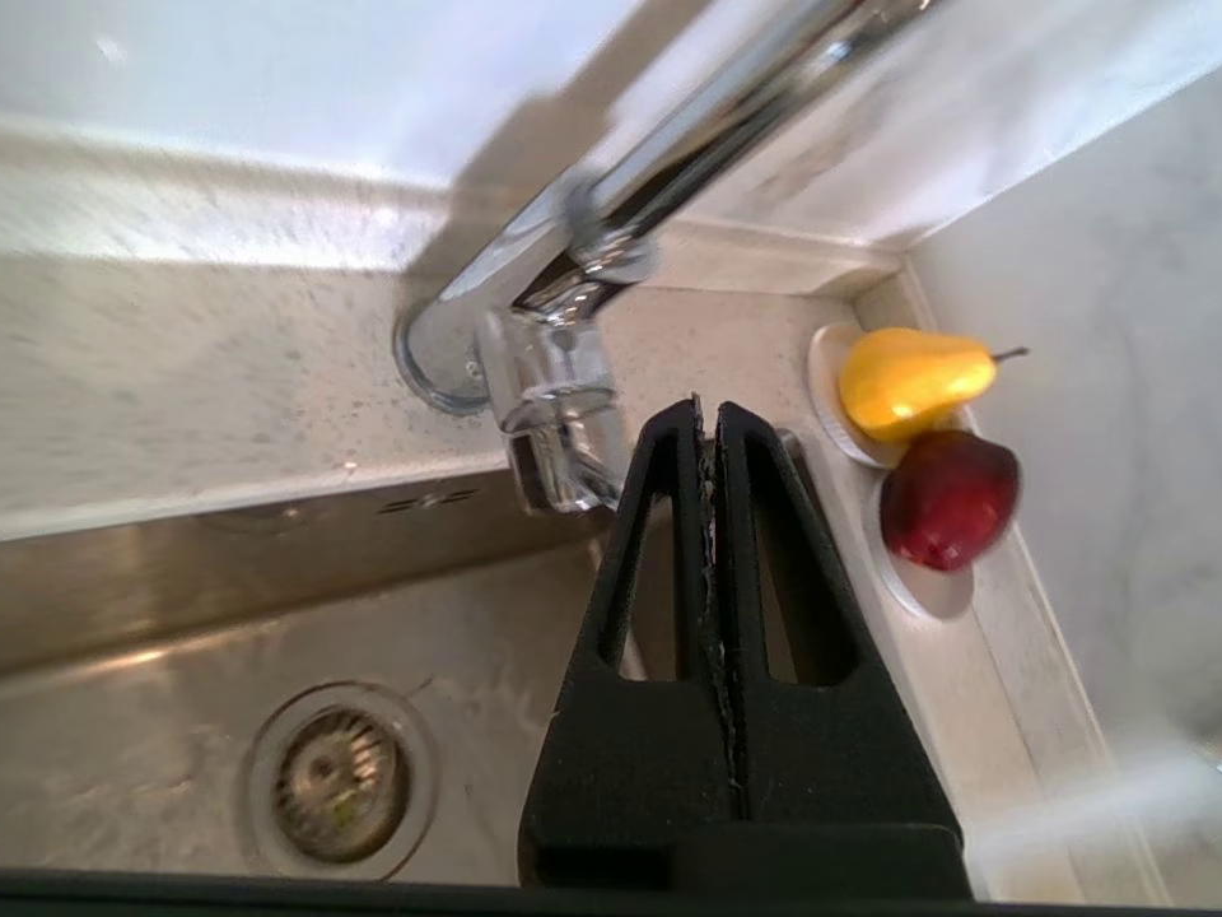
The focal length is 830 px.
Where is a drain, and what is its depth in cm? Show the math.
Position in the image: (341, 762)
Edges: (248, 781), (435, 781)
Apparent size = 435 - 248 = 187 px
True size ≈ 10.9 cm
Distance = focal length * true size / apparent size = 830 * 10.9 / 187 = 48.4 cm
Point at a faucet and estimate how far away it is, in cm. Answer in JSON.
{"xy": [499, 345], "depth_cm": 30.0}
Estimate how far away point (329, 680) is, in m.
0.49
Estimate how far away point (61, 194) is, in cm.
25.5
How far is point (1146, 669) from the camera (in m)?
0.50
